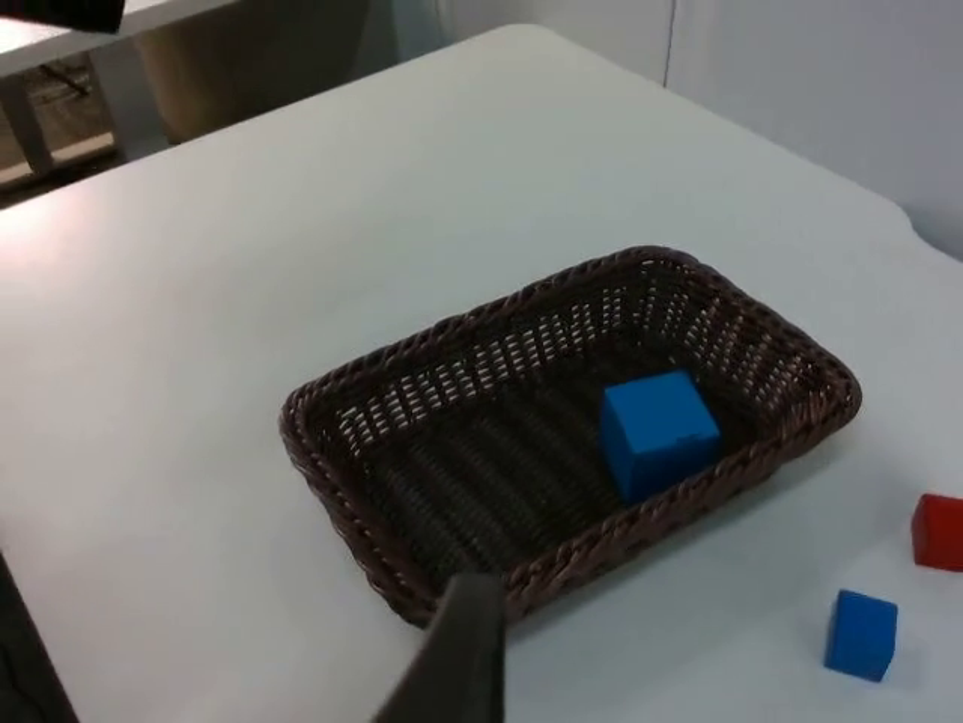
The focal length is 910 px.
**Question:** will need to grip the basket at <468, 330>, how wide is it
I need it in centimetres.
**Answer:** 18 cm.

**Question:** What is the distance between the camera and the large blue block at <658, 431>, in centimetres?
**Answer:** 50 cm.

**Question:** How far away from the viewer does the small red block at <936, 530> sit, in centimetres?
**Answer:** 50 cm.

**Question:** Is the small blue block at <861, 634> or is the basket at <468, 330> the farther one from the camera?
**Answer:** The basket.

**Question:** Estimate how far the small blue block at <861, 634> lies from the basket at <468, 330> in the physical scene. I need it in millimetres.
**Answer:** 273 mm.

